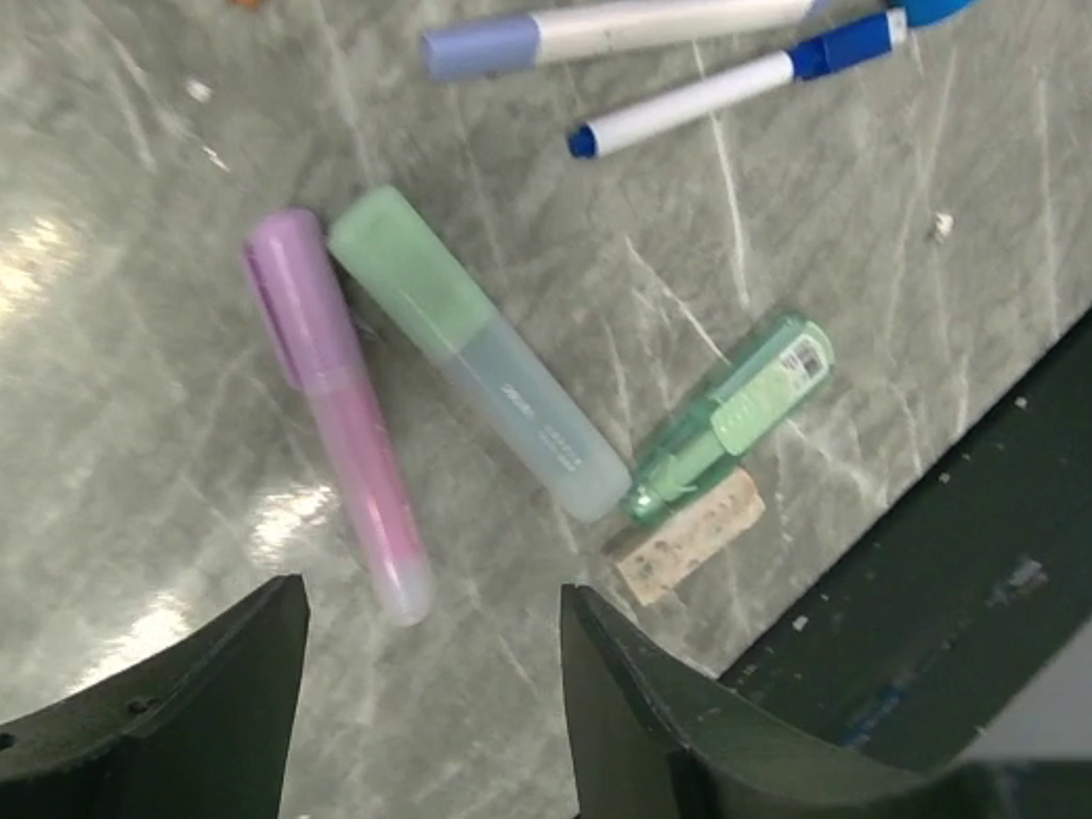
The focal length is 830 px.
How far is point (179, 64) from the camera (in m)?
0.203
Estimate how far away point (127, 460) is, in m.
0.225
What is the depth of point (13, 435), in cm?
21.5
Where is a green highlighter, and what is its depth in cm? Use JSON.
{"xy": [473, 345], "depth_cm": 22.8}
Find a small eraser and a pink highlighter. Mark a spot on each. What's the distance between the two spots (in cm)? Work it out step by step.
Small eraser: at (687, 565), depth: about 27.5 cm
Pink highlighter: at (337, 421), depth: about 21.9 cm
Gap across the image: about 11.7 cm
Depth gap = 27.5 - 21.9 = 5.6 cm
Distance = sqrt(gap across the image^2 + depth gap^2) = sqrt(11.7^2 + 5.6^2) = 13.0 cm
